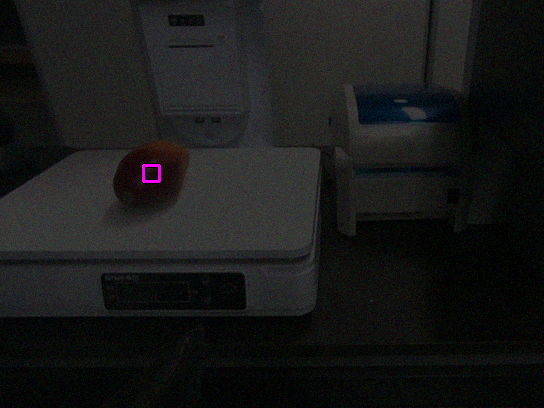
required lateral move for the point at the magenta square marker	left
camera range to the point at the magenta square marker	419 mm
